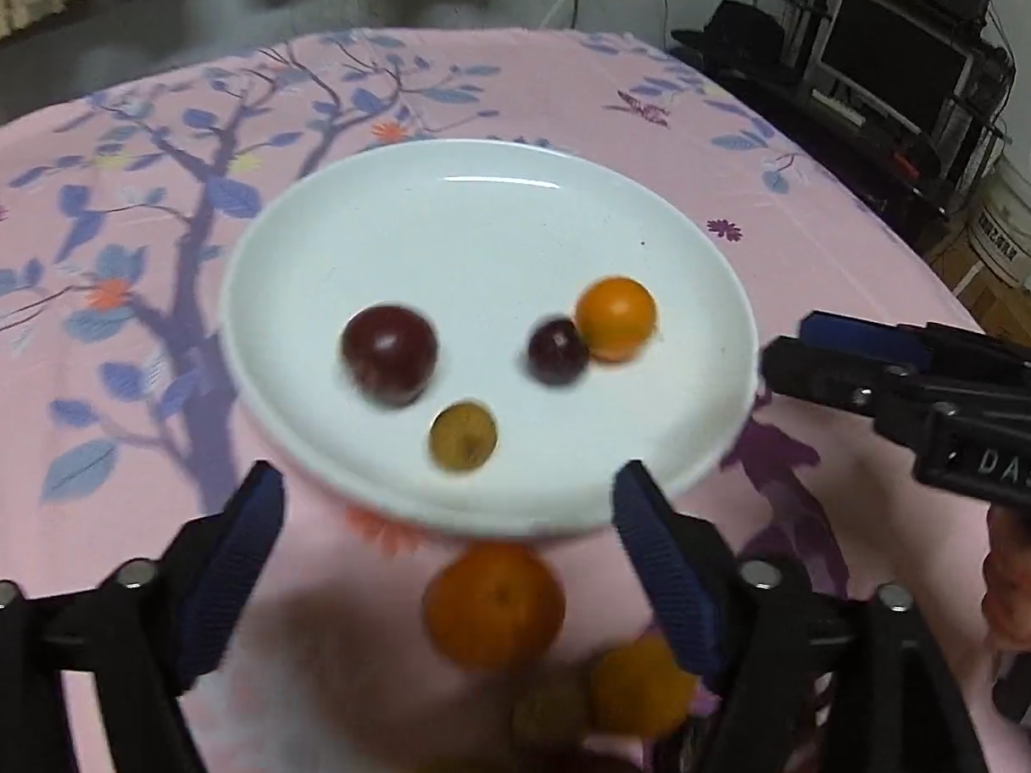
Operator: quick depth q: does the dark plum at [386, 342] need to go farther from the cam or closer to the cam to get to the white plate at [489, 238]?
Robot: Farther.
Operator: Is the dark plum at [386, 342] more than 0.7 inches wide from edge to edge?
Robot: Yes.
